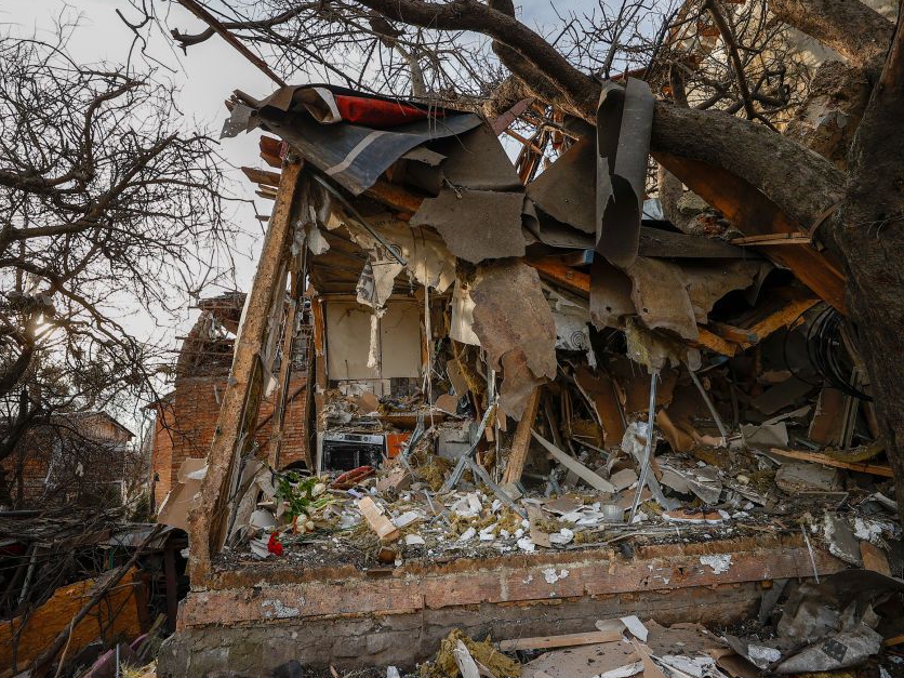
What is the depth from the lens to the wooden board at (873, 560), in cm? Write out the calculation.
Edges: (861, 541), (892, 575)
Actual size parallel to the image plane ≈ 28.6 cm
Size in pixels = √((892 − 861)² + (575 − 541)²) = 46 px
Focal length ≈ 520 px
Depth = focal length × actual size ÷ size in pixels = 520 × 28.6 ÷ 46 = 323.3 cm
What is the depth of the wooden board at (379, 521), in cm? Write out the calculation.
Edges: (358, 499), (394, 539)
Actual size parallel to the image plane ≈ 35.6 cm
Size in pixels = √((394 − 358)² + (539 − 499)²) = 54 px
Depth = focal length × actual size ÷ size in pixels = 520 × 35.6 ÷ 54 = 342.8 cm
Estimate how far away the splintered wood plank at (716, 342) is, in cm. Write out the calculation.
Edges: (697, 330), (740, 351)
Actual size parallel to the image plane ≈ 38.3 cm
Size in pixels = √((740 − 697)² + (351 − 330)²) = 48 px
Depth = focal length × actual size ÷ size in pixels = 520 × 38.3 ÷ 48 = 414.9 cm
